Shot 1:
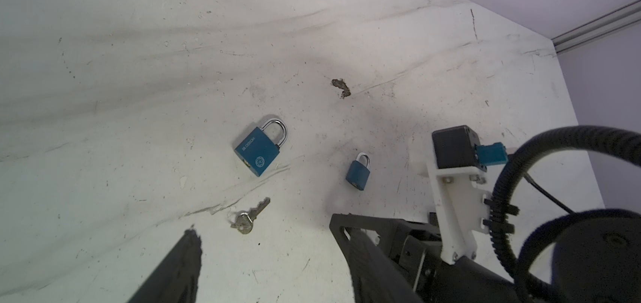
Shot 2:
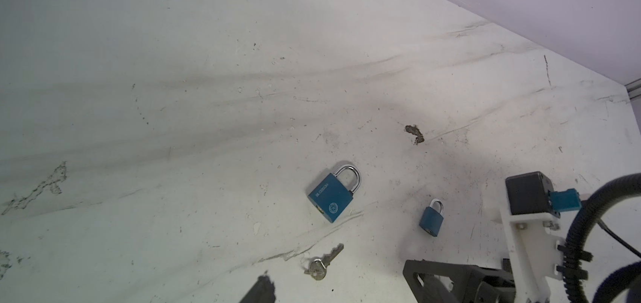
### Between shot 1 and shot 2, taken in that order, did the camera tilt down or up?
up

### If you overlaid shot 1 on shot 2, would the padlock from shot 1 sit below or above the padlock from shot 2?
above

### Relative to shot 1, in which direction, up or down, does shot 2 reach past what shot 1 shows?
up

